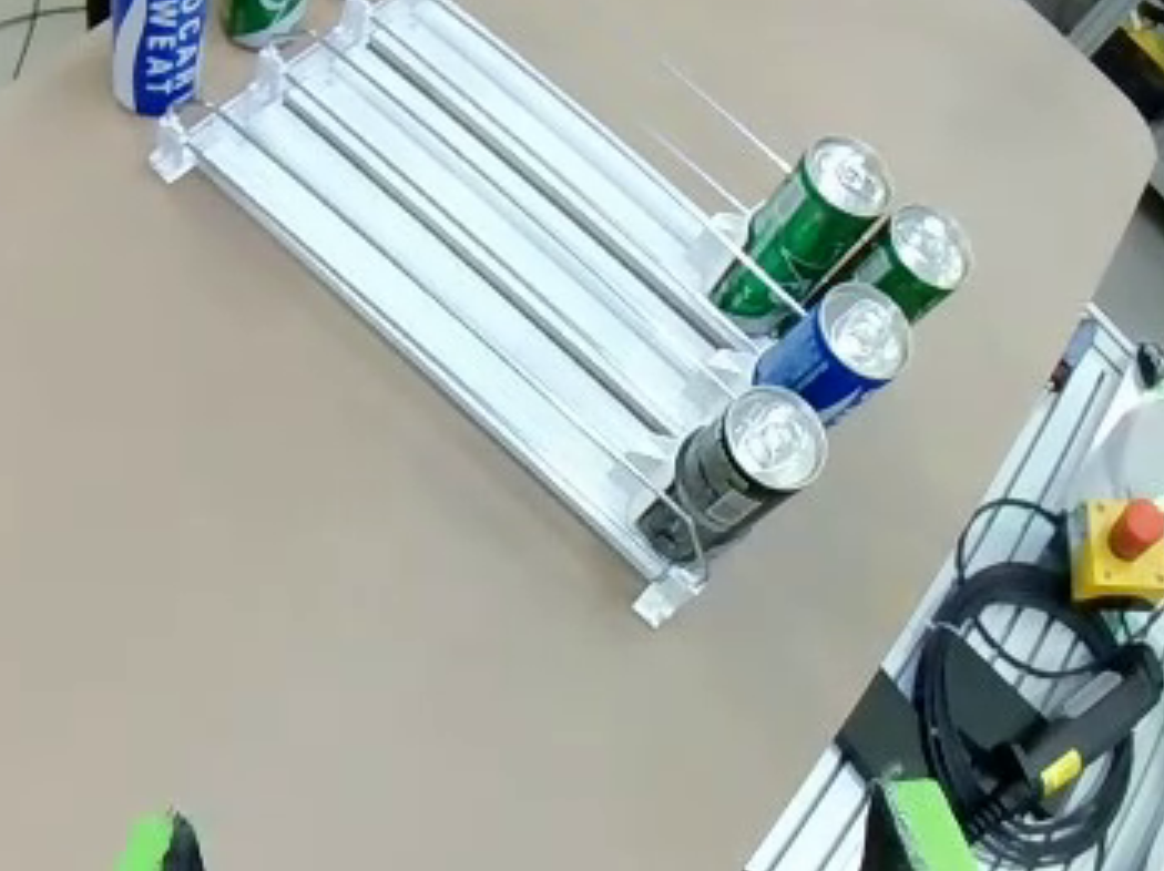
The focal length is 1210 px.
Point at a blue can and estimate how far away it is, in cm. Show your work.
Pixel: (849, 344)
Endpoints: (802, 319), (872, 390)
Apparent span = √((872 - 802)² + (390 - 319)²) = 100 px
True span ≈ 4.7 cm
Distance = focal length × true span / apparent span = 1210 × 4.7 / 100 = 56.9 cm
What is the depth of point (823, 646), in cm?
64.6
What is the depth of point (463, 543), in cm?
61.6
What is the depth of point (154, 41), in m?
0.607
